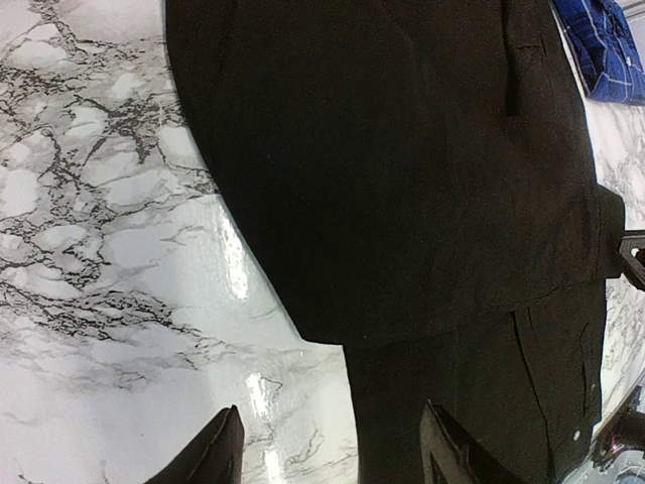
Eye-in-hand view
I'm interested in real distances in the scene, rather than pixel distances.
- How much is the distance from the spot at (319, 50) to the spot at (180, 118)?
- It comes to 0.072 meters.
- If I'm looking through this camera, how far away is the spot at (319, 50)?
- Close to 0.142 meters.
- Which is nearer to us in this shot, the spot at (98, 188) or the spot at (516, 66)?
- It looks like the spot at (98, 188) is nearer.
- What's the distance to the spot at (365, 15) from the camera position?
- The depth is 0.152 meters.
